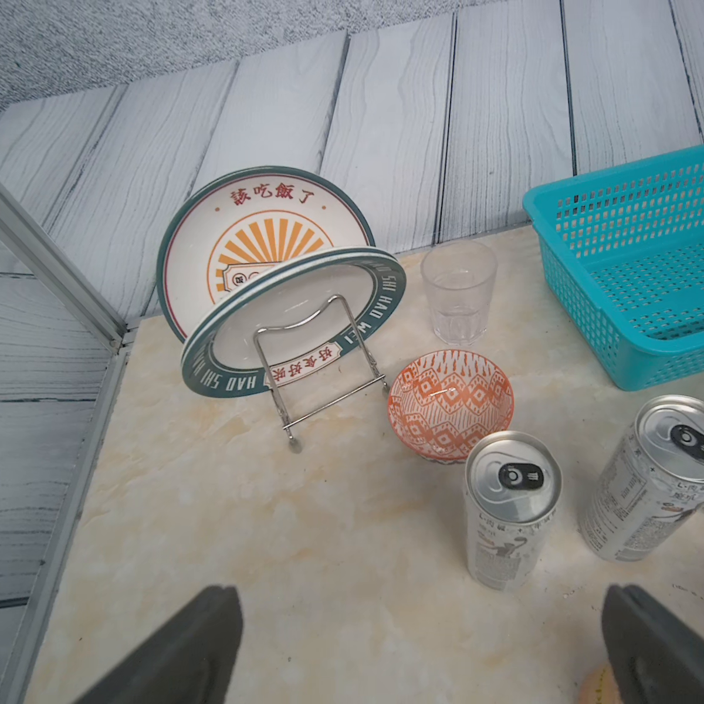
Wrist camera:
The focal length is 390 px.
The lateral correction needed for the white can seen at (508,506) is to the right.
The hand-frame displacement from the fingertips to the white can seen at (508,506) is 53 mm right, 67 mm down and 96 mm forward.
